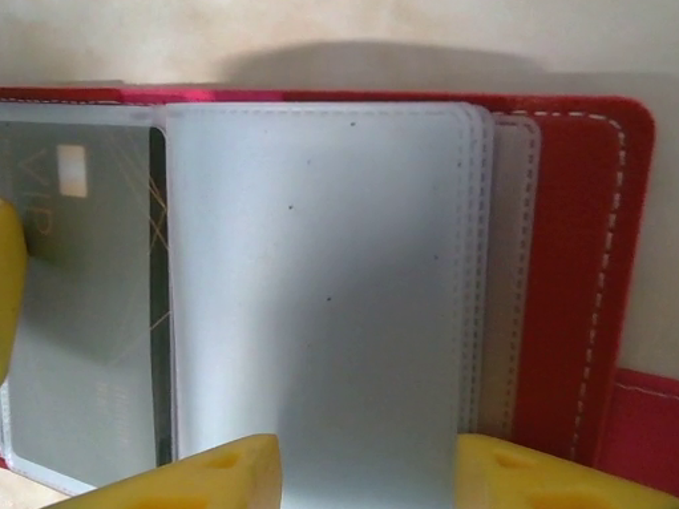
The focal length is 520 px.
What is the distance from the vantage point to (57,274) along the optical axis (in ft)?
0.402

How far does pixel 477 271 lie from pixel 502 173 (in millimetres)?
16

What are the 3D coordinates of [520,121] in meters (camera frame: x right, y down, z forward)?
(0.027, -0.020, 0.077)

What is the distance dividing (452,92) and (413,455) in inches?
2.41

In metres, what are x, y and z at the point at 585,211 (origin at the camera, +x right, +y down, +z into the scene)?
(0.036, -0.006, 0.075)

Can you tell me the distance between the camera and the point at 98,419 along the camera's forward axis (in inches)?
4.86

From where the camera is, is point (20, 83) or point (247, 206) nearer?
point (247, 206)

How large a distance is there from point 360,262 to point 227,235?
2.6 centimetres

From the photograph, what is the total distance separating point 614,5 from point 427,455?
7.5cm

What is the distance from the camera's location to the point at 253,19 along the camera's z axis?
9.7cm

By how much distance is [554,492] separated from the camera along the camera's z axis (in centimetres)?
6.8

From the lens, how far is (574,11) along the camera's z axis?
74 millimetres

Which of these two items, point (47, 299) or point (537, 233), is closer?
point (537, 233)

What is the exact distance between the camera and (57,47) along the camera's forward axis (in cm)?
12.0

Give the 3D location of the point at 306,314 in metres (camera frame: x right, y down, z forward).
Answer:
(-0.006, 0.010, 0.091)

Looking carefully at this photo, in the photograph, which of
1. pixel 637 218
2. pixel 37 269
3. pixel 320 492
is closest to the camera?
pixel 637 218

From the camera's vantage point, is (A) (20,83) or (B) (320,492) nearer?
(B) (320,492)

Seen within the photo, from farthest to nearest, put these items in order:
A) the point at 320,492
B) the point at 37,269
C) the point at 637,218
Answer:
1. the point at 37,269
2. the point at 320,492
3. the point at 637,218

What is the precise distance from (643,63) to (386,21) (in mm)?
40

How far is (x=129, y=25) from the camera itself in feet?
0.360

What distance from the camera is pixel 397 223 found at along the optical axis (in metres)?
0.081

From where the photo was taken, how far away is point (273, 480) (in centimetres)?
8.8

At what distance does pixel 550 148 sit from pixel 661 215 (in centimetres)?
1.9
